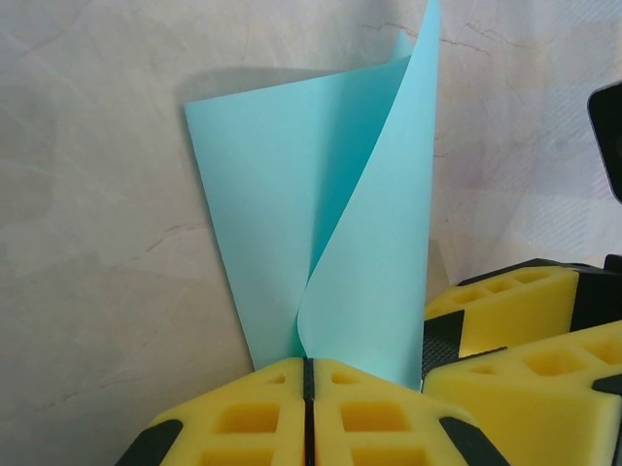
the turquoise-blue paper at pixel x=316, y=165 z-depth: 9 cm
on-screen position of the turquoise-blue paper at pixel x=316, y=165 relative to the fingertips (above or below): above
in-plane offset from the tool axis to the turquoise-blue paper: 0 cm to the right / 5 cm up
